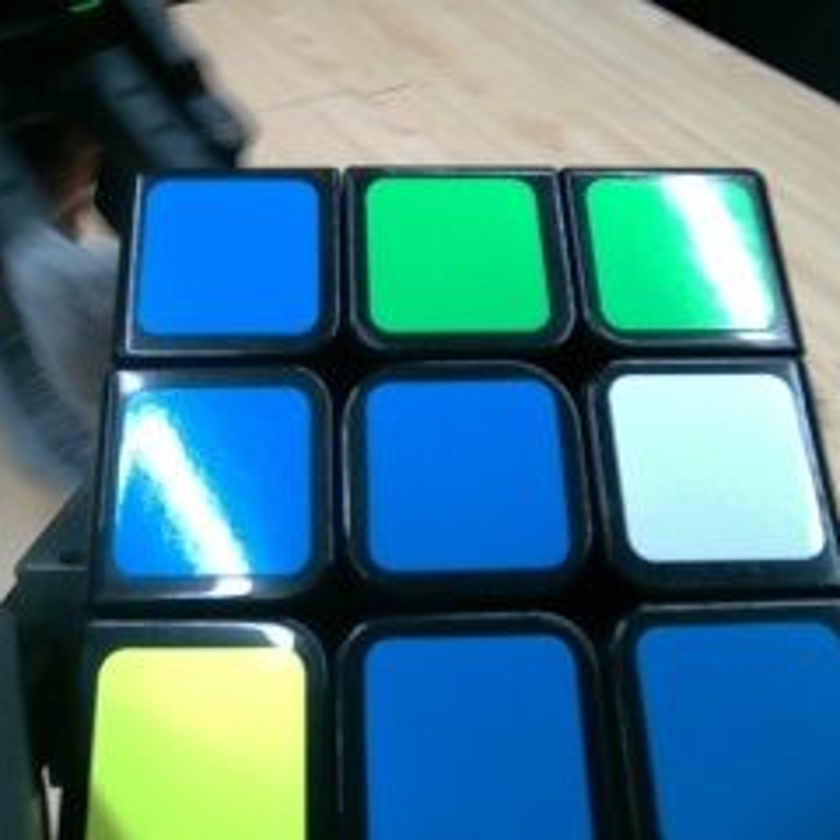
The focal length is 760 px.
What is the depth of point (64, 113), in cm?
16.9
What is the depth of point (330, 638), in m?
0.072
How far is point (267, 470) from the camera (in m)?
0.072
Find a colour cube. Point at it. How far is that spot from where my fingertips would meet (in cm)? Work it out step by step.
Where the fingertips would meet: pixel (411, 478), depth ~ 11.2 cm
Colour cube: pixel (474, 607), depth ~ 6.9 cm
Ahead = object depth - fingertip depth = 6.9 - 11.2 = -4.3 cm
Right of the fingertips ~ 0.2 cm
Down from the fingertips ~ 0.9 cm
Distance = sqrt(ahead**2 + right**2 + down**2) = sqrt((-4.3)**2 + 0.2**2 + 0.9**2) = 4.4 cm
